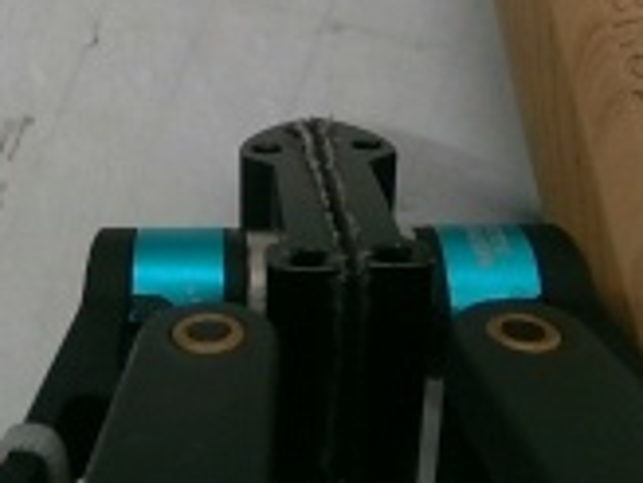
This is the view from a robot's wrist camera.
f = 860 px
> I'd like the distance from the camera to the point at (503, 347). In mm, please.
Around 69 millimetres.
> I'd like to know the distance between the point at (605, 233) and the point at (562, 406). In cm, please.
Around 2 centimetres.
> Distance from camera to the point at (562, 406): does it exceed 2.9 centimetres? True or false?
True.
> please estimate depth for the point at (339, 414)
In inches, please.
Around 3 inches.
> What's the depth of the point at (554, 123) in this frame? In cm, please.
Around 10 centimetres.
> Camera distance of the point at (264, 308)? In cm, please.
Around 8 centimetres.
